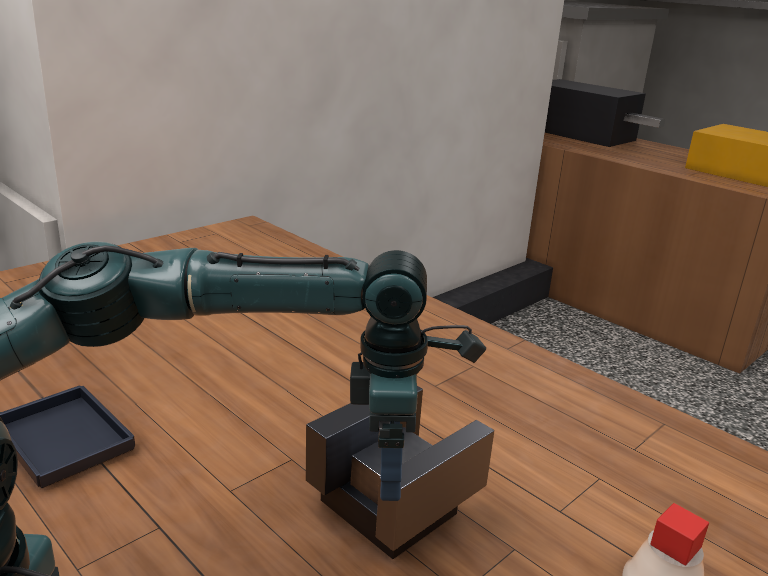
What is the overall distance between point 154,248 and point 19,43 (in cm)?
65.4

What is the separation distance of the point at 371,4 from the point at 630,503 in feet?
6.64

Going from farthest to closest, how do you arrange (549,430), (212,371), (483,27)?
(483,27) > (212,371) > (549,430)

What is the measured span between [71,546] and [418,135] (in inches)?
90.19

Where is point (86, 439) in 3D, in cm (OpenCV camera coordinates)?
(-50.3, 25.6, 118.9)

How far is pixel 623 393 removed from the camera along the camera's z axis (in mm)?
1427

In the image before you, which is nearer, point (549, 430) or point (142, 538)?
point (142, 538)

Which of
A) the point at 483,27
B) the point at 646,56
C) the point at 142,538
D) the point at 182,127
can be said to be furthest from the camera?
the point at 646,56

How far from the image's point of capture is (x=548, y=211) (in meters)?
3.79

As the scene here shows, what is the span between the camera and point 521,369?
1.49 metres

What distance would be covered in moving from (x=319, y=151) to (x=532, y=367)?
140.9cm

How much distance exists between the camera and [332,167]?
8.786 feet

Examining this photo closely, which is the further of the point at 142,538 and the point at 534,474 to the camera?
the point at 534,474

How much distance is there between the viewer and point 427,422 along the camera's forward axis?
1.30 meters

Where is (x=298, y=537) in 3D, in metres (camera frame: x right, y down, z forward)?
(-0.124, 0.362, 1.019)

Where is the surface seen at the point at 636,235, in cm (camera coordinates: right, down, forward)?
(124.1, -25.8, 345.5)

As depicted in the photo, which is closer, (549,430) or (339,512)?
(339,512)

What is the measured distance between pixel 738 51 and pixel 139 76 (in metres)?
5.18

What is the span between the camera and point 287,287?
683 mm

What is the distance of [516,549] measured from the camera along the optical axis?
1.02 m

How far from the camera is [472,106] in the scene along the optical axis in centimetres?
314.3

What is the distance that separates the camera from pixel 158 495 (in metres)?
1.08

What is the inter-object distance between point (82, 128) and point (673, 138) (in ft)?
17.87
